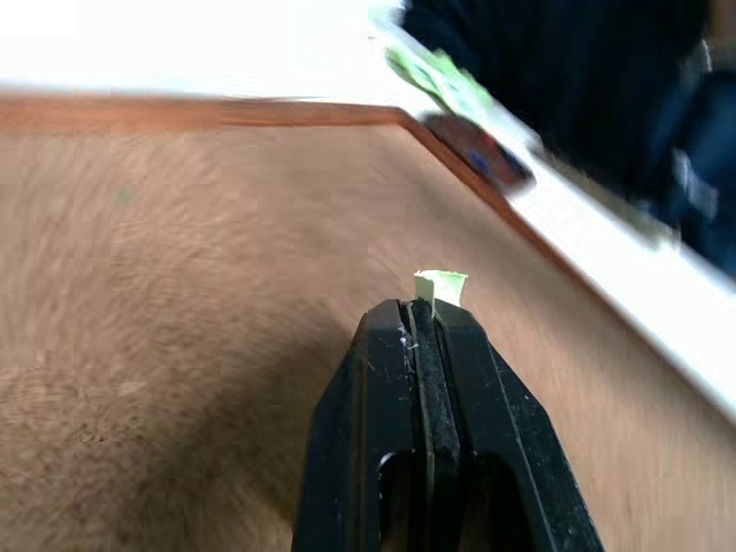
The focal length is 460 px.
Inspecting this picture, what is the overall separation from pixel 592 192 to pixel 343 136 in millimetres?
319

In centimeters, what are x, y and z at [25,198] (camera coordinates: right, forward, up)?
(-9.6, 12.6, 2.2)

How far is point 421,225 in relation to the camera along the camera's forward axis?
222mm

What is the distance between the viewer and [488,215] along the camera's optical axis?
0.890 ft

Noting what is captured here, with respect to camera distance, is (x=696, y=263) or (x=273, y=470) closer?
(x=273, y=470)

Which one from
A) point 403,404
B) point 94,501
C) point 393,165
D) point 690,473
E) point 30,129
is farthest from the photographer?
point 393,165

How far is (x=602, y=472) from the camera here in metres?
0.15

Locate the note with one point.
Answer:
(439, 284)

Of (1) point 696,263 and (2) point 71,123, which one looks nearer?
(2) point 71,123

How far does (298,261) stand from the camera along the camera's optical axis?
160 millimetres

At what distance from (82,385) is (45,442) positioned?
0.044ft

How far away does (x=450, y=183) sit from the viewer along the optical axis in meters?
0.28

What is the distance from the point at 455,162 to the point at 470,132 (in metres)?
0.09

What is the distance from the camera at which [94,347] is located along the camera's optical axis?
10.6cm

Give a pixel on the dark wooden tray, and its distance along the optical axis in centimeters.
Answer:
(482, 161), 33.8 centimeters

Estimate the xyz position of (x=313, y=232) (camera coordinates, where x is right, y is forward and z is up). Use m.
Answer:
(-0.021, 0.177, 0.017)

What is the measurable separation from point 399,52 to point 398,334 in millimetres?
490

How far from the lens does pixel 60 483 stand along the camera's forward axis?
84mm

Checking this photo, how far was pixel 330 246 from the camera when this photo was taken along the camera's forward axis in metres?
0.17
